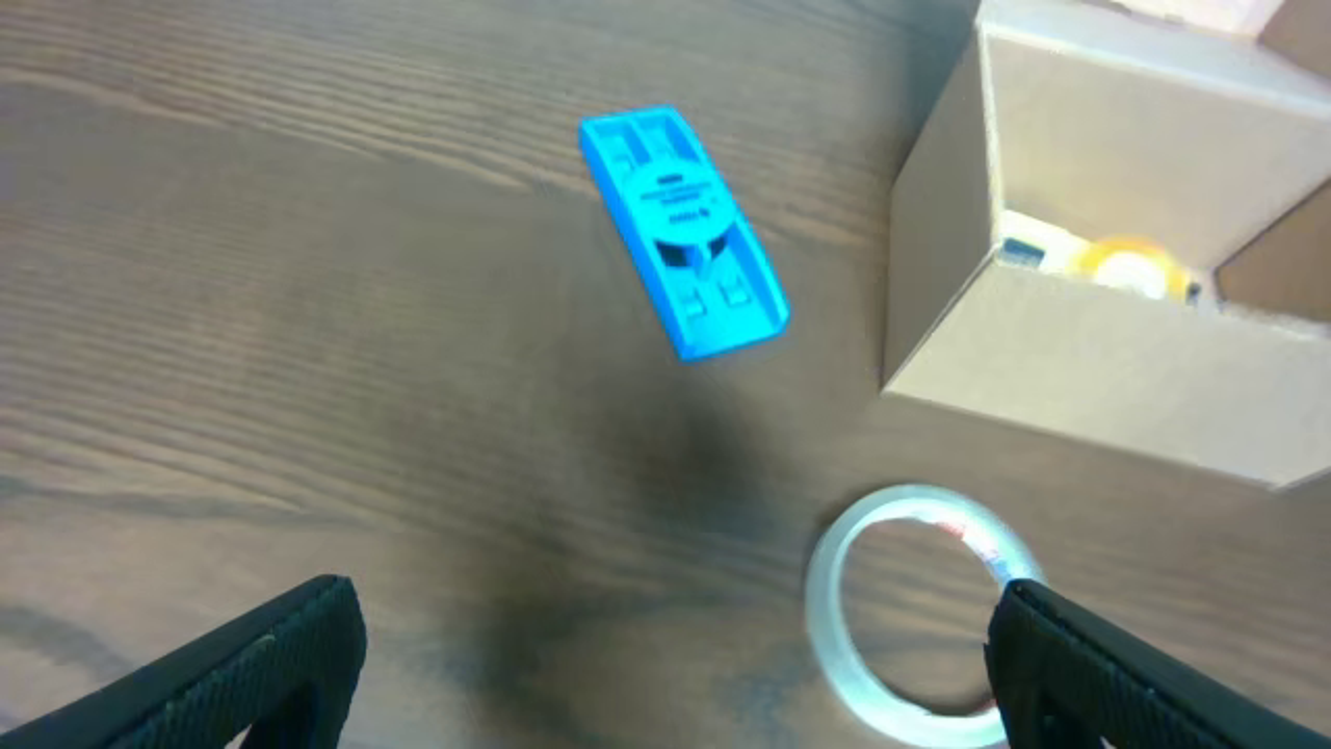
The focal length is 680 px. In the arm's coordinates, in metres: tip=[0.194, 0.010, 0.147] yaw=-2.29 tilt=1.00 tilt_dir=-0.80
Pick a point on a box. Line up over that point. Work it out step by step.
Box: at (1119, 125)
Spot straight below the gripper: (604, 707)
Gap right in the picture ≈ 0.225 m
Gap up in the picture ≈ 0.247 m
Picture right, in the arm's axes = (cos(yaw), sin(yaw)) = (cos(-2.29), sin(-2.29)) = (-0.659, -0.752)
Picture up, in the arm's axes = (-sin(yaw), cos(yaw)) = (0.752, -0.659)
Move = gap right × picture right + gap up × picture up = 0.225 × (-0.659, -0.752) + 0.247 × (0.752, -0.659) = (0.037, -0.332) m
New position = tip + move = (0.194, 0.010) + (0.037, -0.332) = (0.231, -0.322) m
Distance to move = √(0.037² + (-0.332)²) = 0.334 m
Already lined up (within 0.02 m)? 0.334 ≥ 0.02, so no
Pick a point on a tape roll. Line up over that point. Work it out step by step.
Tape roll: at (918, 502)
Spot straight below the gripper: (604, 707)
Gap right in the picture ≈ 0.121 m
Gap up in the picture ≈ 0.076 m
Picture right, in the arm's axes = (cos(yaw), sin(yaw)) = (cos(-2.29), sin(-2.29)) = (-0.659, -0.752)
Picture up, in the arm's axes = (-sin(yaw), cos(yaw)) = (0.752, -0.659)
Move = gap right × picture right + gap up × picture up = 0.121 × (-0.659, -0.752) + 0.076 × (0.752, -0.659) = (-0.023, -0.141) m
New position = tip + move = (0.194, 0.010) + (-0.023, -0.141) = (0.171, -0.131) m
Distance to move = √((-0.023)² + (-0.141)²) = 0.143 m
Already lined up (within 0.02 m)? 0.143 ≥ 0.02, so no
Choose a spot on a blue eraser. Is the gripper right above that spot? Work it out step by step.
Blue eraser: at (703, 269)
Spot straight below the gripper: (604, 707)
Gap right in the picture ≈ 0.033 m
Gap up in the picture ≈ 0.181 m
Picture right, in the arm's axes = (cos(yaw), sin(yaw)) = (cos(-2.29), sin(-2.29)) = (-0.659, -0.752)
Picture up, in the arm's axes = (-sin(yaw), cos(yaw)) = (0.752, -0.659)
Move = gap right × picture right + gap up × picture up = 0.033 × (-0.659, -0.752) + 0.181 × (0.752, -0.659) = (0.114, -0.144) m
New position = tip + move = (0.194, 0.010) + (0.114, -0.144) = (0.308, -0.134) m
Distance to move = √(0.114² + (-0.144)²) = 0.184 m
Lined up (within 0.02 m)? 0.184 ≥ 0.02, so no
